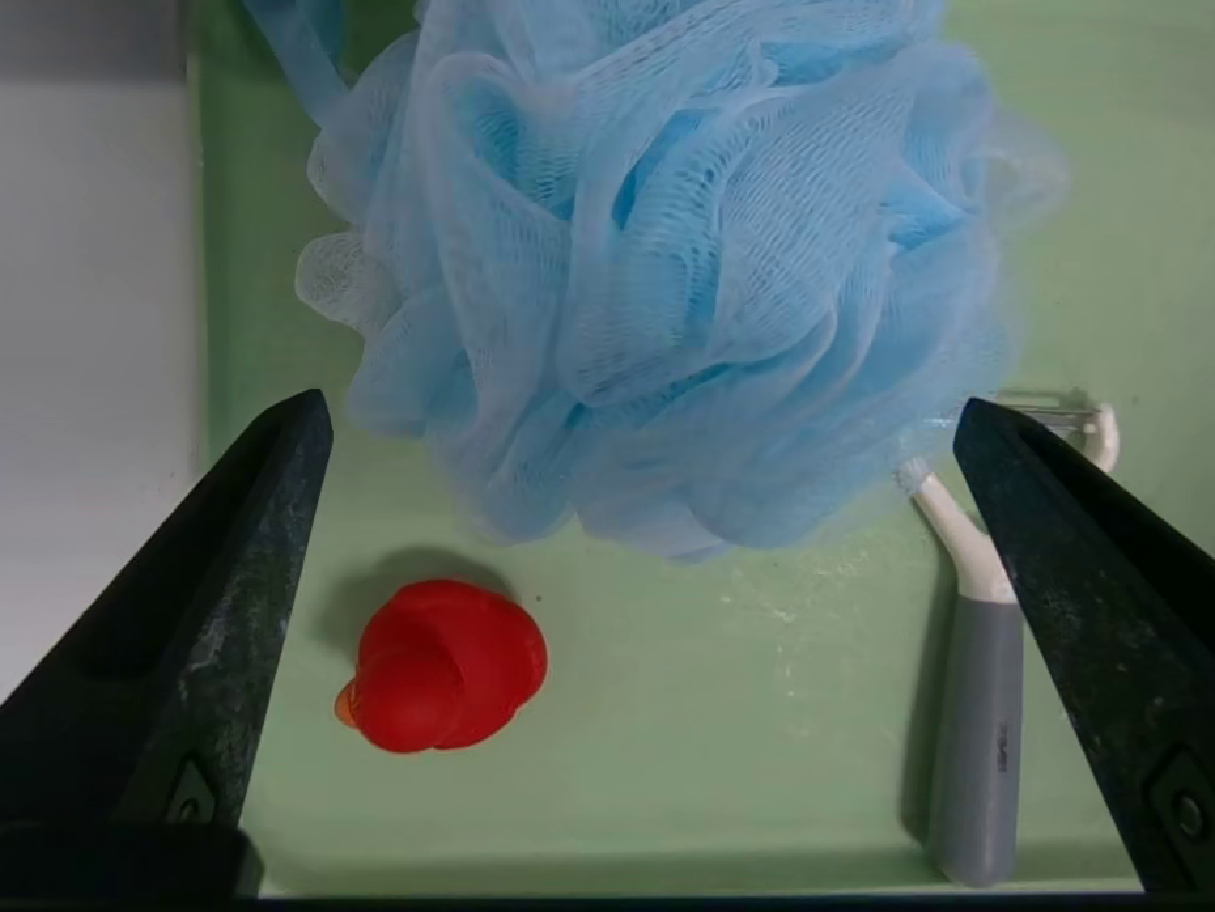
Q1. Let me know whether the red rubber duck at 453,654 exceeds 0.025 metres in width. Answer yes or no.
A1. yes

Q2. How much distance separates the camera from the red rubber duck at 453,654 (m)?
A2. about 0.214 metres

